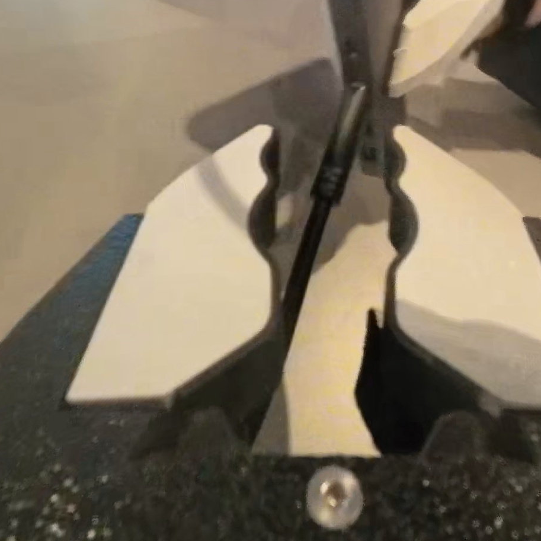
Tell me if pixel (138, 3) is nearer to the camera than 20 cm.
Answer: no
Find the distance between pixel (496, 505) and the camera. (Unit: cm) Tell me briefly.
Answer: Pixel (496, 505) has a depth from the camera of 5.3 cm.
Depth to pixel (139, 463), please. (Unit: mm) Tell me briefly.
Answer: From where the picture was taken, pixel (139, 463) is about 66 mm away.
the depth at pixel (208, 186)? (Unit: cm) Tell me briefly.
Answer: Pixel (208, 186) lies at roughly 10.3 cm from the camera.
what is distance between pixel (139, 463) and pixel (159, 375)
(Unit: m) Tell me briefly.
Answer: The real-world distance between pixel (139, 463) and pixel (159, 375) is approximately 0.011 m.
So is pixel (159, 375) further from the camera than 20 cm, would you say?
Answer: no
